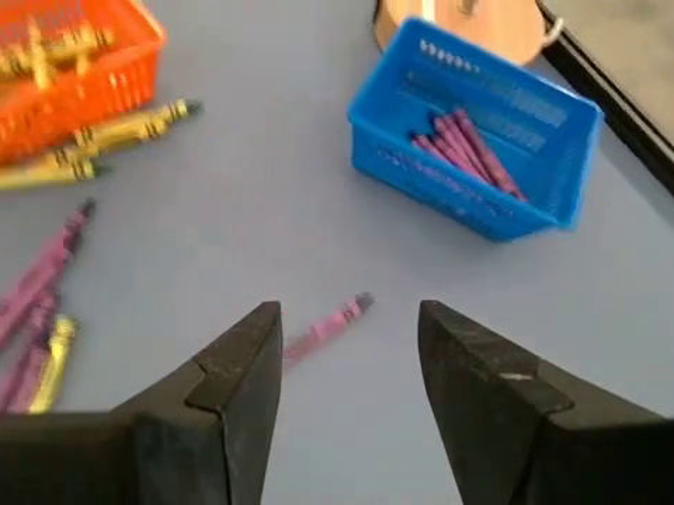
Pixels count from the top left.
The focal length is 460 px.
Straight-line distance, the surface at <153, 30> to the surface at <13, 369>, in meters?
It's about 0.22 m.

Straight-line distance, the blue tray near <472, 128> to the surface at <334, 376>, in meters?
It's about 0.21 m.

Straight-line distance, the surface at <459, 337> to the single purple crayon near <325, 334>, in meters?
It's about 0.19 m.

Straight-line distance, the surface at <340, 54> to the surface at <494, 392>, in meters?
It's about 0.36 m.

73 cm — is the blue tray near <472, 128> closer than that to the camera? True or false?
true

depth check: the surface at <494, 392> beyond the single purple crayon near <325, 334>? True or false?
false

